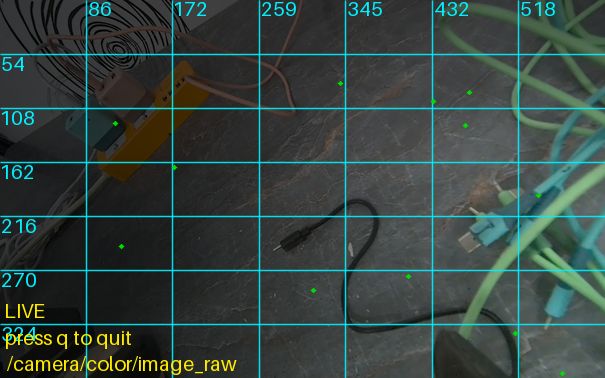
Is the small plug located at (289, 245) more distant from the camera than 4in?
Yes
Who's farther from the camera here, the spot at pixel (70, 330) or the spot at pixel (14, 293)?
The spot at pixel (14, 293)
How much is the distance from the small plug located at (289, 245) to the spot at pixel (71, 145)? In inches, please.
19.3in
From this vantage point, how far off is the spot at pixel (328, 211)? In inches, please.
8.6in
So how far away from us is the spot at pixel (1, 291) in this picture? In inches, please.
14.8in
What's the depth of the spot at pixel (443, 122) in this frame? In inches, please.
8.1in
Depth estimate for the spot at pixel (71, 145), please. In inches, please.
19.4in
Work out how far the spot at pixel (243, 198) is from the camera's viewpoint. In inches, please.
10.3in
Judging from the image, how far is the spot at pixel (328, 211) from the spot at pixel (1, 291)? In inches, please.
17.7in
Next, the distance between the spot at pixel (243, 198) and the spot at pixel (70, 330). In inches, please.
5.6in
